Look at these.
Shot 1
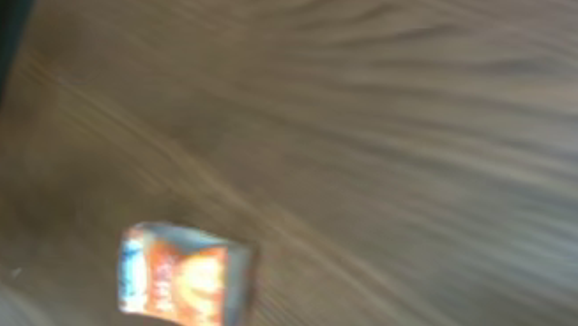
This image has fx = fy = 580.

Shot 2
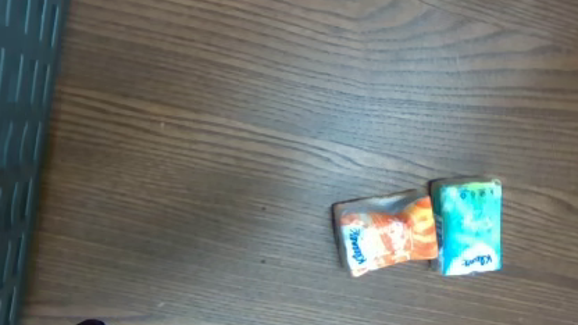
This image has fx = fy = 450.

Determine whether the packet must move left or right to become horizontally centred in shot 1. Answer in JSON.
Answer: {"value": "right"}
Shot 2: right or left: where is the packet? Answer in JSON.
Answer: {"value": "right"}
